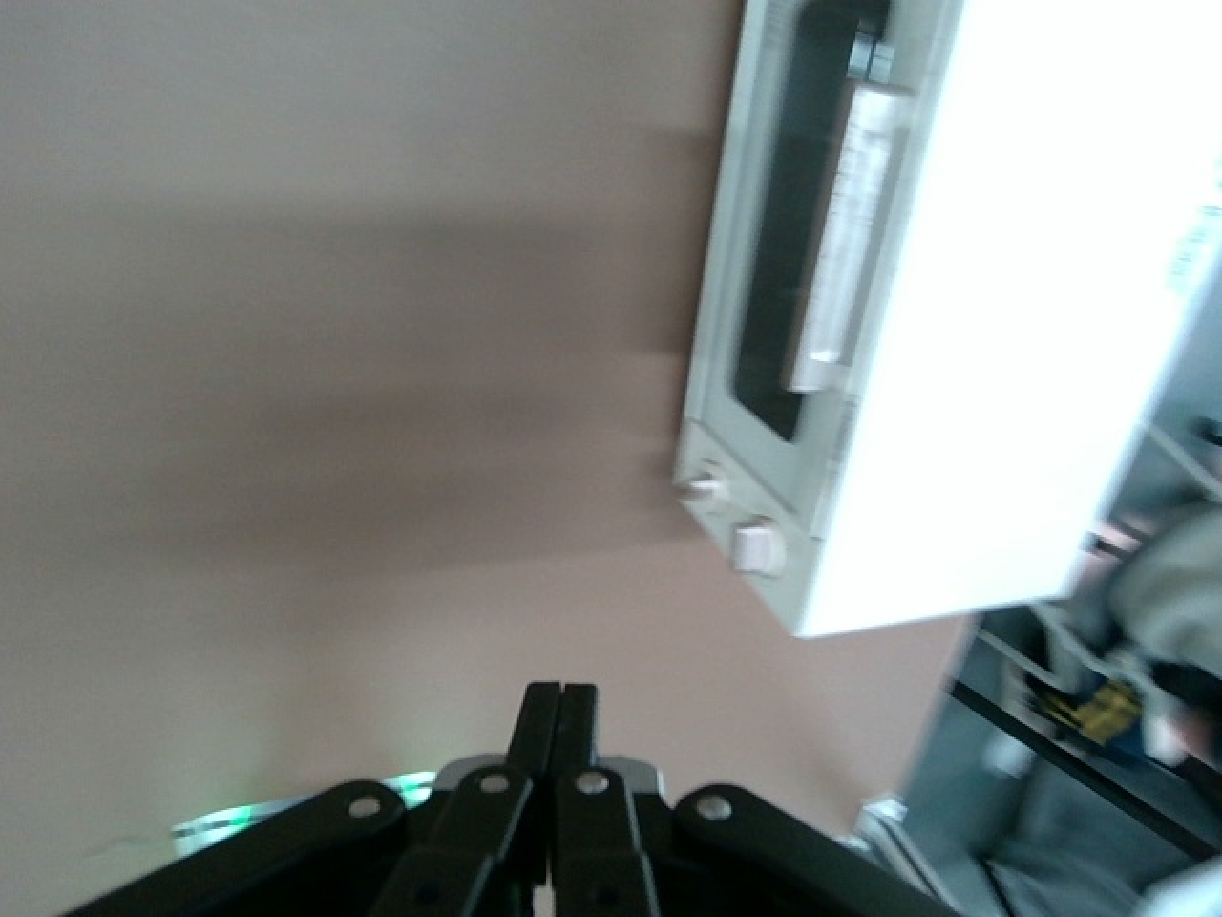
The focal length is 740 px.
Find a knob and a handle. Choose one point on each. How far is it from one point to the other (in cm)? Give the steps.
Knob: pixel (757, 549), depth ≈ 42.8 cm
Handle: pixel (850, 199), depth ≈ 31.4 cm
Offset across the image ≈ 16.5 cm
Depth offset = 42.8 − 31.4 = 11.4 cm
Total distance = √(offset across the image² + depth offset²) = √(16.5² + 11.4²) = 20.1 cm
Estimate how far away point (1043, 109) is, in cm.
30.6
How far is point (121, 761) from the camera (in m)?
0.525
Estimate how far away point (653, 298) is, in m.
0.512
